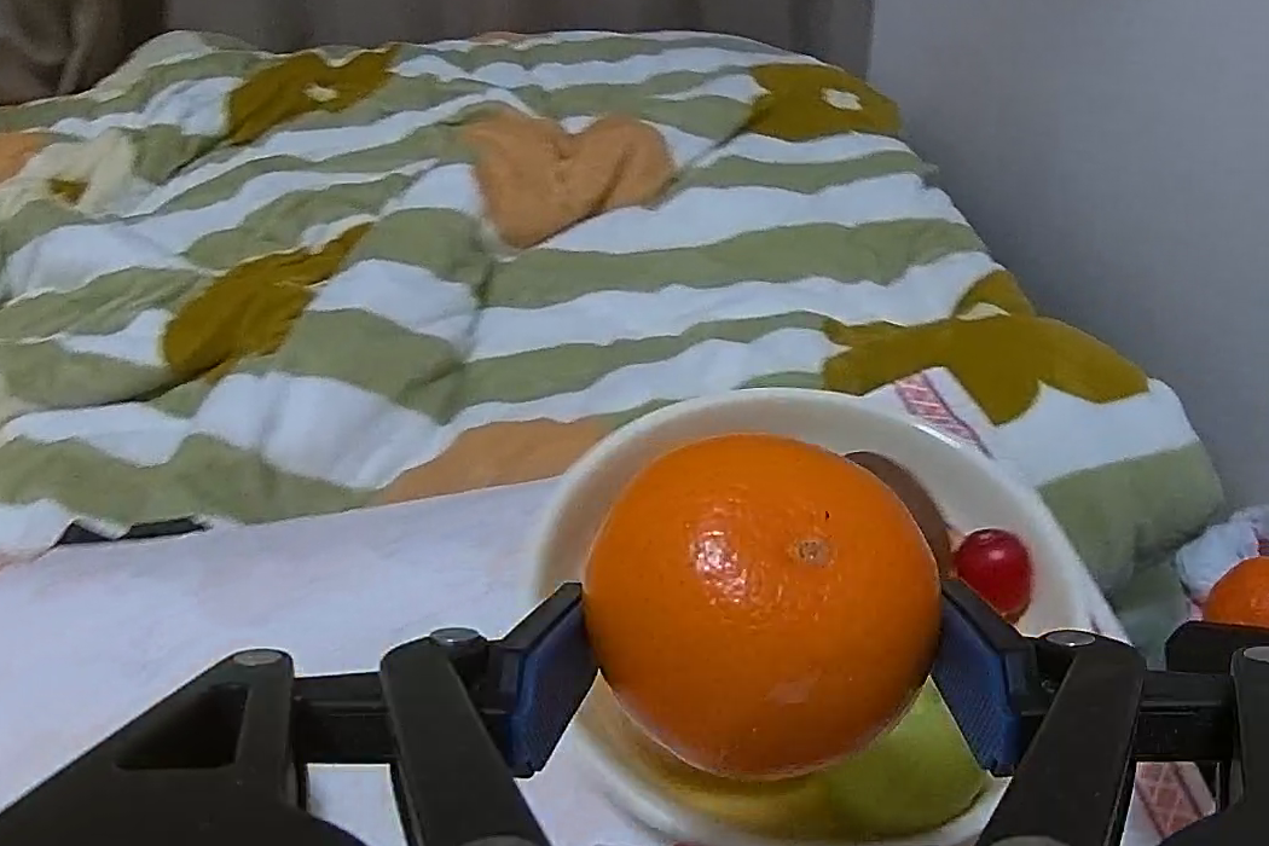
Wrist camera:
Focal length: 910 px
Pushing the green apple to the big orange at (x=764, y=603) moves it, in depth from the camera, closer
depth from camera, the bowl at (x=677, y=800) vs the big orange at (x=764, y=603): farther
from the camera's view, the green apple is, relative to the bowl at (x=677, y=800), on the right.
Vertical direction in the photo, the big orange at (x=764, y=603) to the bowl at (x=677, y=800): down.
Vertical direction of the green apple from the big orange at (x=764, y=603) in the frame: down
